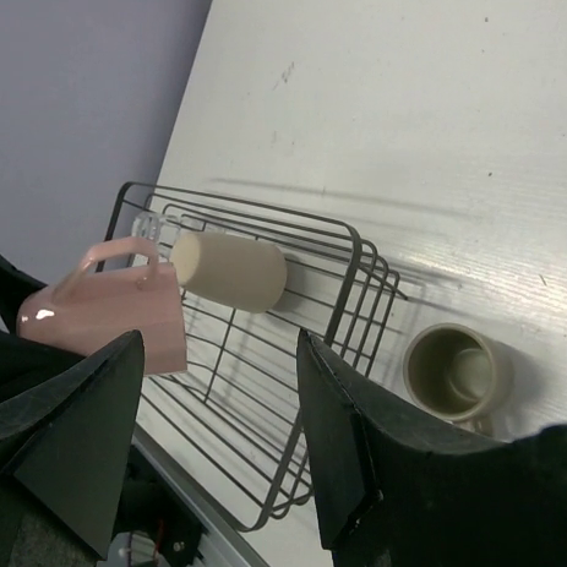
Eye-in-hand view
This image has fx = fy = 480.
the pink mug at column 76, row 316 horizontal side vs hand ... left
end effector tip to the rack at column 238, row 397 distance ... 16.7 inches
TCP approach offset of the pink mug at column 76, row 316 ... 4.0 inches
